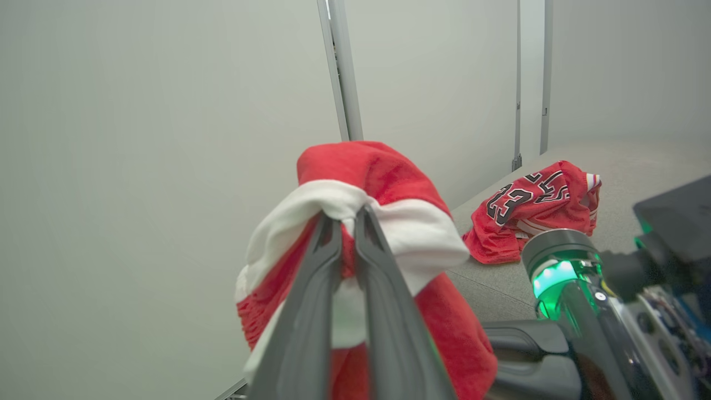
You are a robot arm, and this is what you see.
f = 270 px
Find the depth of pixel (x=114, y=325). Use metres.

0.468 m

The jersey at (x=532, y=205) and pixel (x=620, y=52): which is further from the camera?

pixel (x=620, y=52)

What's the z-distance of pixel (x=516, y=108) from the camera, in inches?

54.0 in

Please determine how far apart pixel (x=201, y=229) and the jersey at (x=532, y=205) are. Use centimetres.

61.7 cm

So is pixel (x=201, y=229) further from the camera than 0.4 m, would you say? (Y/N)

Y

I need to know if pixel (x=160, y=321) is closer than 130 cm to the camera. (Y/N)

Y

